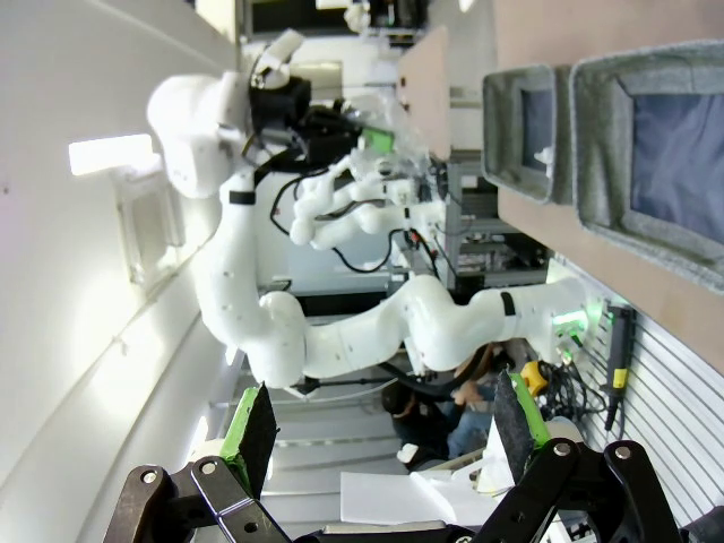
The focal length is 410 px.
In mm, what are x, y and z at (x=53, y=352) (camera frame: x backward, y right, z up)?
(-1514, -1406, -312)

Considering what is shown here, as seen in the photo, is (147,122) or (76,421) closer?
(76,421)

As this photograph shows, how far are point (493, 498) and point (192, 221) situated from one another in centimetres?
337.9

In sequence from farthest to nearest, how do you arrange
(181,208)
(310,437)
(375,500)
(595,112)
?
(310,437), (181,208), (375,500), (595,112)

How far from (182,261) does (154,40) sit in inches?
74.81

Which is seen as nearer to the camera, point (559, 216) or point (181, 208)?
point (559, 216)

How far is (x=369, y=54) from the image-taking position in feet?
17.336

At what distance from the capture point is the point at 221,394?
3713mm

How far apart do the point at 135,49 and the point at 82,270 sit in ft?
5.751

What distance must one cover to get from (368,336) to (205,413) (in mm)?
3013

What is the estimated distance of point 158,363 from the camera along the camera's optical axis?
8.427ft

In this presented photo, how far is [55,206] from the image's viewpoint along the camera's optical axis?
162.2 centimetres

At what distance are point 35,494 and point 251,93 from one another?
1821 mm

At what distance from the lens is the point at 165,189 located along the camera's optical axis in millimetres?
2960

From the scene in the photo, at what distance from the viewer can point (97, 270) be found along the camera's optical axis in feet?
6.491

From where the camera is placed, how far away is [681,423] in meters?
0.506

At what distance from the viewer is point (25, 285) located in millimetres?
1372

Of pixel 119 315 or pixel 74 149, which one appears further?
pixel 119 315

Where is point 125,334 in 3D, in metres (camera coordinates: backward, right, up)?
(-2.162, -1.387, -0.295)

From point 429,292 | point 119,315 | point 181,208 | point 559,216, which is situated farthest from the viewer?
point 181,208

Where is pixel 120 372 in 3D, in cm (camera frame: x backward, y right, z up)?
(-206.4, -137.4, -50.7)

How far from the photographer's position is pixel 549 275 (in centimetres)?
96.5

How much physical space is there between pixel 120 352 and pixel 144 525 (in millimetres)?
2435
